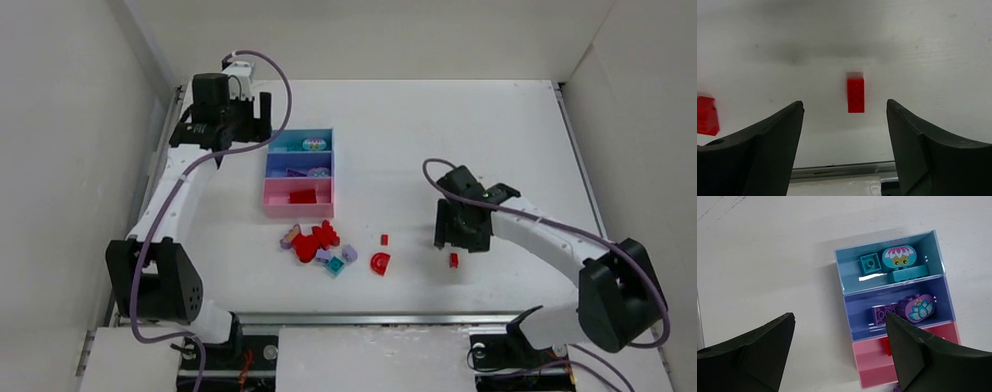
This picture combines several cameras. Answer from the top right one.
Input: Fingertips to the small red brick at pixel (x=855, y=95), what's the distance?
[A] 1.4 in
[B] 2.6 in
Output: [A]
